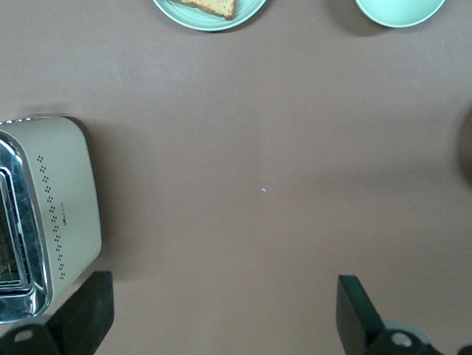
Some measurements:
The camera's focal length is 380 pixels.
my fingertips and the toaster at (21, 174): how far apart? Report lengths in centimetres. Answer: ~37.8 centimeters
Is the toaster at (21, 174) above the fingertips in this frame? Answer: yes
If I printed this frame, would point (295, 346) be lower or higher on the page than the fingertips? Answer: lower
